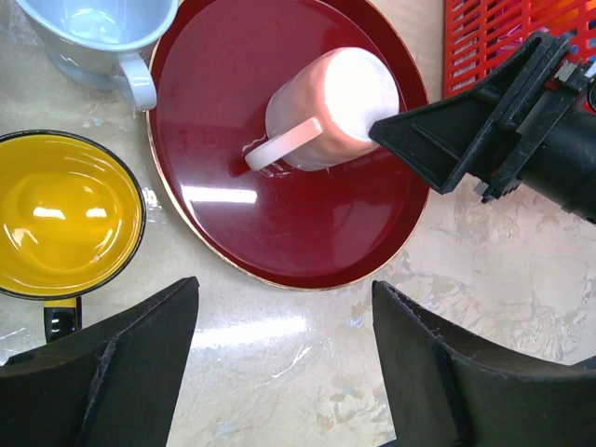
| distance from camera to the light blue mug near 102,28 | 25 centimetres |
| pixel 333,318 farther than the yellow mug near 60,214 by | 12 centimetres |
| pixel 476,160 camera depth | 26 centimetres |
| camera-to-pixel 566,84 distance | 20 centimetres |
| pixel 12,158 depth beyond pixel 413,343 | 10 centimetres |
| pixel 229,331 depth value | 32 centimetres |
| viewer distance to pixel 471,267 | 48 centimetres |
